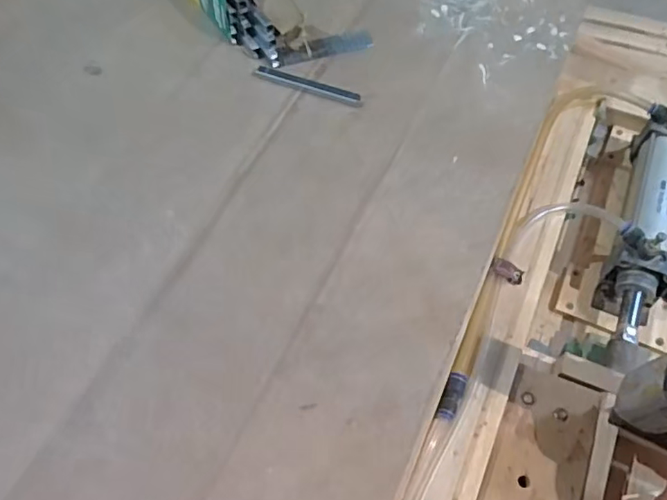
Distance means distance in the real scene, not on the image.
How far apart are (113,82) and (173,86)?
0.060m

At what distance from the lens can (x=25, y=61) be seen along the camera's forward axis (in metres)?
0.578

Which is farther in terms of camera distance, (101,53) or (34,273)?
(101,53)

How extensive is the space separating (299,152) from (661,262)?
37.7 centimetres

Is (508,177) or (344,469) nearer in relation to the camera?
(344,469)

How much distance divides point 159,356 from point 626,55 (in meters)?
1.658

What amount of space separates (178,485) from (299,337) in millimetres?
130

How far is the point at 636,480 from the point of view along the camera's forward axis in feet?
1.590

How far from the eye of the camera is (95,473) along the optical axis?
1.273 ft

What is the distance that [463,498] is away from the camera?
428 mm

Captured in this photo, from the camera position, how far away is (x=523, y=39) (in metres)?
0.586

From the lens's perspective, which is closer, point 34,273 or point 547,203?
point 34,273

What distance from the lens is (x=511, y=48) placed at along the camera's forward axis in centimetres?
57.8

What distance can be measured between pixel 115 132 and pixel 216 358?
0.819ft

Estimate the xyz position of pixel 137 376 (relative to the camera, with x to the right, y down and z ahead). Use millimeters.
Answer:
(-147, 95, 421)

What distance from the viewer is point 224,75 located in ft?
1.866

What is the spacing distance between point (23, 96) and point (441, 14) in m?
0.446

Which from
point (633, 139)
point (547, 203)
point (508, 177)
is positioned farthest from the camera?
point (633, 139)

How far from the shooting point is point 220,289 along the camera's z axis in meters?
0.451

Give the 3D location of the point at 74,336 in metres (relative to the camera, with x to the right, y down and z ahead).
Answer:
(-0.199, 0.067, 0.433)

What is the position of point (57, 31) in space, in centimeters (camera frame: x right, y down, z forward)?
(-29.5, -23.4, 60.4)

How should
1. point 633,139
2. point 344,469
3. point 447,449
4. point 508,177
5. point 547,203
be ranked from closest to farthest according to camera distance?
point 344,469, point 447,449, point 508,177, point 547,203, point 633,139

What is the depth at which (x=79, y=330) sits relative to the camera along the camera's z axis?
1.429ft
